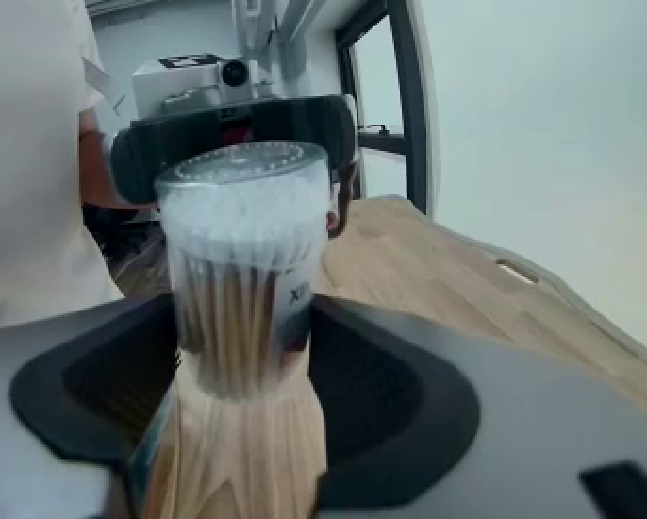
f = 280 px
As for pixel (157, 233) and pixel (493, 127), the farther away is pixel (157, 233).
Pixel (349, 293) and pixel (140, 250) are 96.9 inches apart.
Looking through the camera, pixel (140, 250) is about 92.7 inches away.
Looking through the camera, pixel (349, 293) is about 24.6 inches away.
